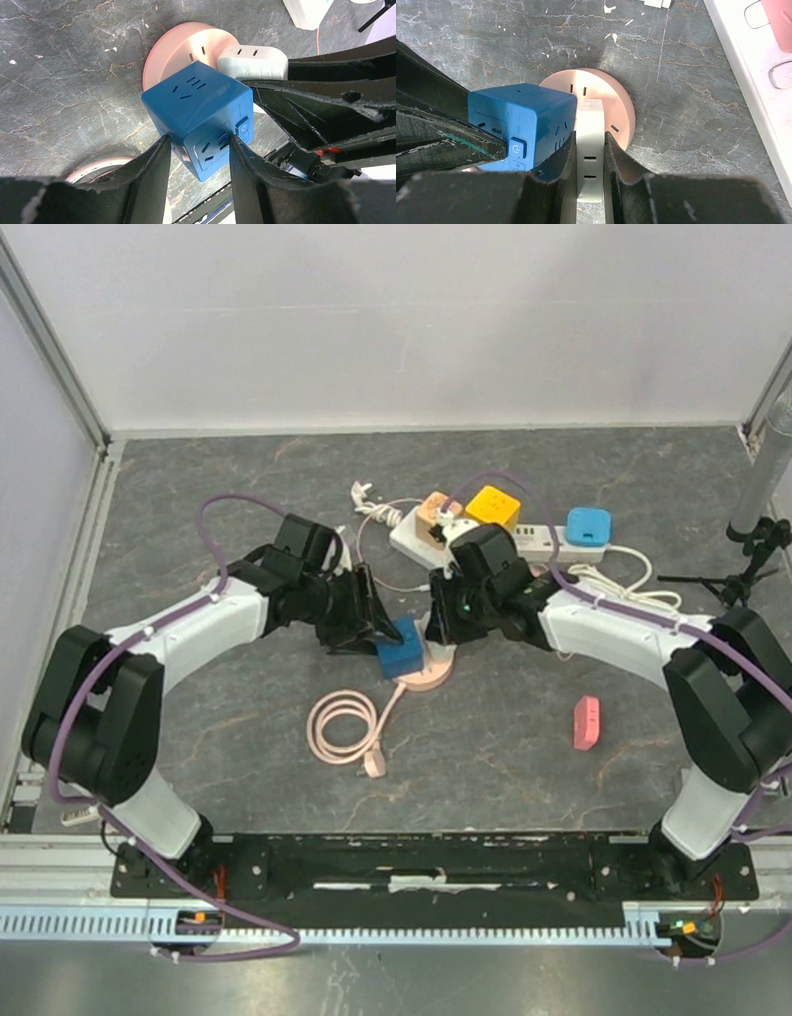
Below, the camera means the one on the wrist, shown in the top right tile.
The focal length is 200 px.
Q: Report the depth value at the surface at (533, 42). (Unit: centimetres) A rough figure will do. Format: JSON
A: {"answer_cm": 21}
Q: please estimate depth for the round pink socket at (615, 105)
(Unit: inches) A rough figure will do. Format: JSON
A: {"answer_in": 7}
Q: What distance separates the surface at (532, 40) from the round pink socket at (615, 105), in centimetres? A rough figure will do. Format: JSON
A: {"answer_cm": 12}
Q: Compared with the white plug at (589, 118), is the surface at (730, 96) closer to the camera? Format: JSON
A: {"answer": false}
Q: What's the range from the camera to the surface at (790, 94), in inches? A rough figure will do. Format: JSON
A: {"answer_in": 5}
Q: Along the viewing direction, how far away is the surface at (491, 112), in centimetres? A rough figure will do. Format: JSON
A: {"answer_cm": 14}
